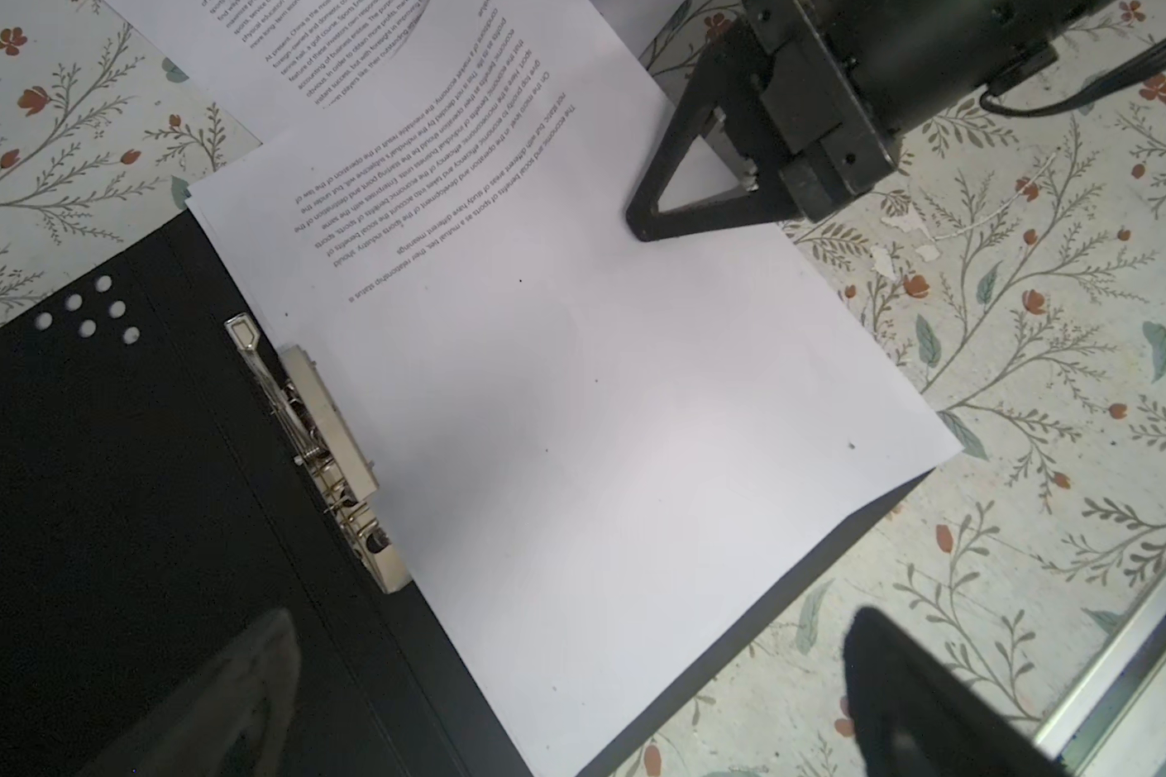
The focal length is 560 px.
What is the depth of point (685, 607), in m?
0.24
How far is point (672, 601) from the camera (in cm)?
23.6
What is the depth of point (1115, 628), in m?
0.24
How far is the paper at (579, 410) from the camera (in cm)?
25.8
